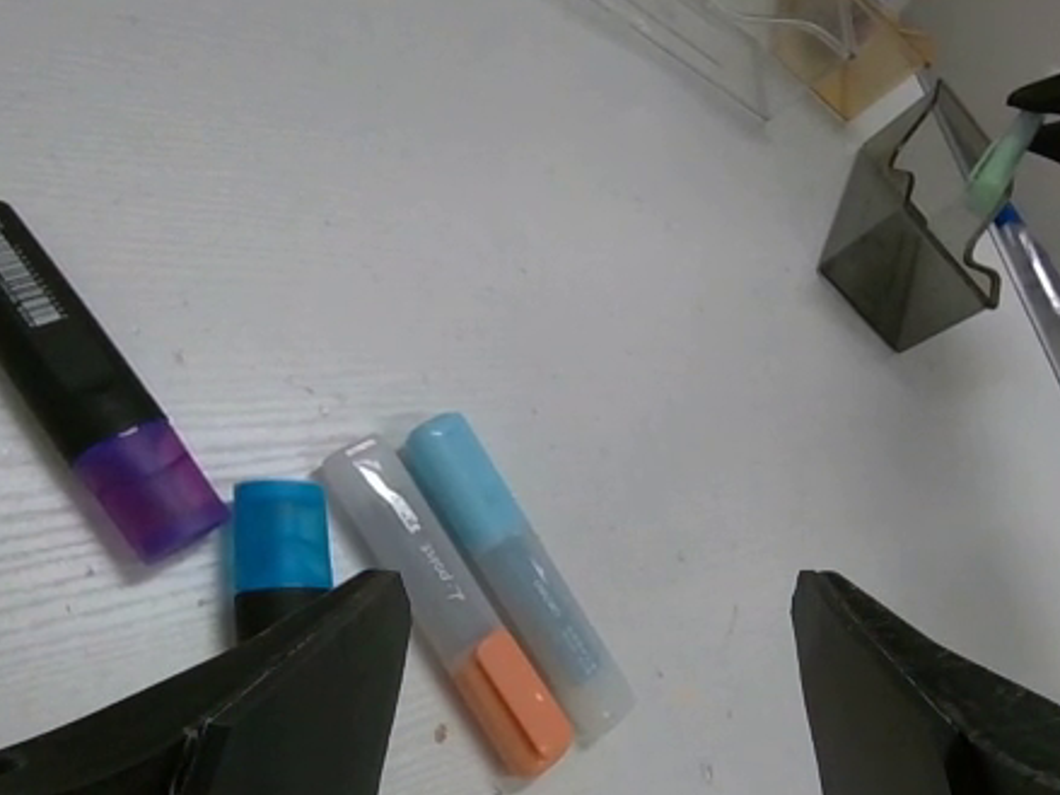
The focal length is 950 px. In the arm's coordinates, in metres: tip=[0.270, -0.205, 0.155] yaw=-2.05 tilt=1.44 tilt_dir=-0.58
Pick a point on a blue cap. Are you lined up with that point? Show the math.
Blue cap: pixel (447, 460)
Spot straight below the gripper: (271, 766)
Gap right in the picture ≈ 0.033 m
Gap up in the picture ≈ 0.098 m
Picture right, in the arm's axes = (cos(yaw), sin(yaw)) = (cos(-2.05), sin(-2.05)) = (-0.461, -0.887)
Picture up, in the arm's axes = (-sin(yaw), cos(yaw)) = (0.887, -0.461)
Move = gap right · picture right + gap up · picture up = 0.033 · (-0.461, -0.887) + 0.098 · (0.887, -0.461) = (0.072, -0.074) m
Goal = tip + move = (0.270, -0.205) + (0.072, -0.074) = (0.342, -0.279) m
Distance to move = √(0.072² + (-0.074)²) = 0.103 m
Lined up (within 0.02 m)? 0.103 ≥ 0.02, so no
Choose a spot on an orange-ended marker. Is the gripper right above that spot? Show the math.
Orange-ended marker: pixel (517, 714)
Spot straight below the gripper: (271, 766)
Gap right in the picture ≈ 0.067 m
Gap up in the picture ≈ 0.023 m
Picture right, in the arm's axes = (cos(yaw), sin(yaw)) = (cos(-2.05), sin(-2.05)) = (-0.461, -0.887)
Picture up, in the arm's axes = (-sin(yaw), cos(yaw)) = (0.887, -0.461)
Move = gap right · picture right + gap up · picture up = 0.067 · (-0.461, -0.887) + 0.023 · (0.887, -0.461) = (-0.010, -0.070) m
Goal = tip + move = (0.270, -0.205) + (-0.010, -0.070) = (0.260, -0.275) m
Distance to move = √((-0.010)² + (-0.070)²) = 0.071 m
Lined up (within 0.02 m)? 0.071 ≥ 0.02, so no
